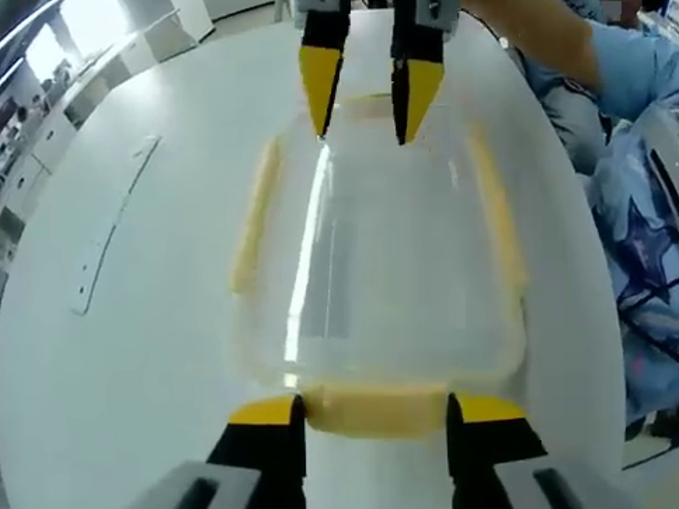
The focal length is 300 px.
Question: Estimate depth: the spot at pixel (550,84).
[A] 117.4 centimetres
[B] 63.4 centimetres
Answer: B

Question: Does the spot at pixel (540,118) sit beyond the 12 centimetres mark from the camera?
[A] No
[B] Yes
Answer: B

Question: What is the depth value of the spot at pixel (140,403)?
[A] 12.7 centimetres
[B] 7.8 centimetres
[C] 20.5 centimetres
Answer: C

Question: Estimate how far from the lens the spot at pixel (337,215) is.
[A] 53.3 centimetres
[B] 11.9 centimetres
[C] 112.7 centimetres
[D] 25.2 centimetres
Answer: D

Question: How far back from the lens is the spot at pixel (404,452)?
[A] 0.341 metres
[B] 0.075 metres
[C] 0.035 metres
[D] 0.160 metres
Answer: D

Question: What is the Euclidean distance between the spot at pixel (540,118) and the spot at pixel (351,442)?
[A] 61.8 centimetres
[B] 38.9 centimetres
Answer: B

